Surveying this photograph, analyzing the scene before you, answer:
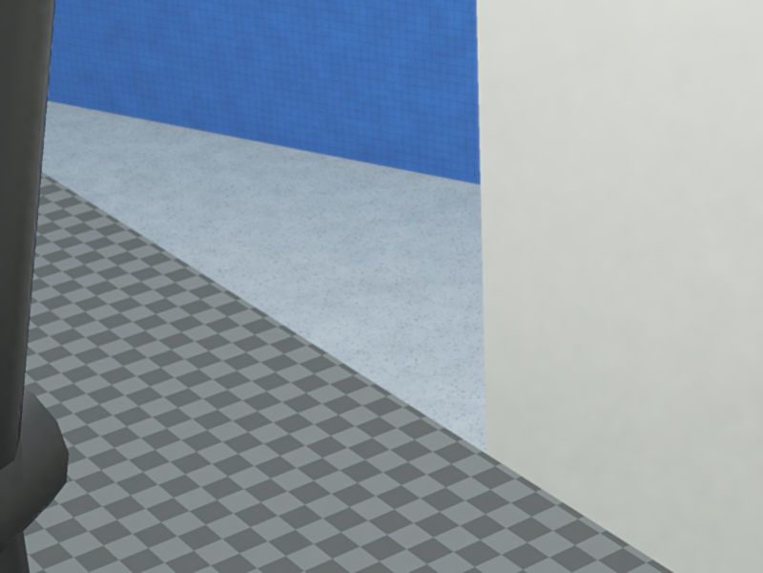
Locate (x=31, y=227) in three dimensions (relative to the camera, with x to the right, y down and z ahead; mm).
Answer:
(-154, -26, 778)

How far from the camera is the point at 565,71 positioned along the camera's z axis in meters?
1.460

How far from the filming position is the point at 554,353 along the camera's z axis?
157.6 cm

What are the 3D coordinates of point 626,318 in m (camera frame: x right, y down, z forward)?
(0.214, 0.028, 1.541)

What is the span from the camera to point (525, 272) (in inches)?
61.02

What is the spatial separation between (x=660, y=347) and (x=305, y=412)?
39.4 cm

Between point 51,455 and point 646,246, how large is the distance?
2.484 ft

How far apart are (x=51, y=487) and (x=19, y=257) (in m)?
0.147

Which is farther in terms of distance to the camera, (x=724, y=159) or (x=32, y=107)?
(x=724, y=159)

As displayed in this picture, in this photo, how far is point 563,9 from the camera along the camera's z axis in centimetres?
143.8

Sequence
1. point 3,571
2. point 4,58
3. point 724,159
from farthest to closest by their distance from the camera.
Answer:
1. point 724,159
2. point 3,571
3. point 4,58

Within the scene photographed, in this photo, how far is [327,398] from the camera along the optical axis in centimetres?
130.7

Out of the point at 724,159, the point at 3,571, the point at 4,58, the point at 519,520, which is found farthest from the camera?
the point at 724,159

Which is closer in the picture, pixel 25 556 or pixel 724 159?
pixel 25 556

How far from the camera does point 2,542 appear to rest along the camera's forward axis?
0.837 meters

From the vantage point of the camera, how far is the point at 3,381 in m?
0.804

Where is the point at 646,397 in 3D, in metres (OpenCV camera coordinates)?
(0.235, 0.099, 1.569)

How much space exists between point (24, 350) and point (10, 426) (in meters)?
0.038

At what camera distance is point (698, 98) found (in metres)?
1.438

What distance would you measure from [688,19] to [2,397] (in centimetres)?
78.1

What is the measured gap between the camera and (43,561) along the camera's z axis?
1.130 metres

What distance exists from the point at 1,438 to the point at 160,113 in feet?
11.664
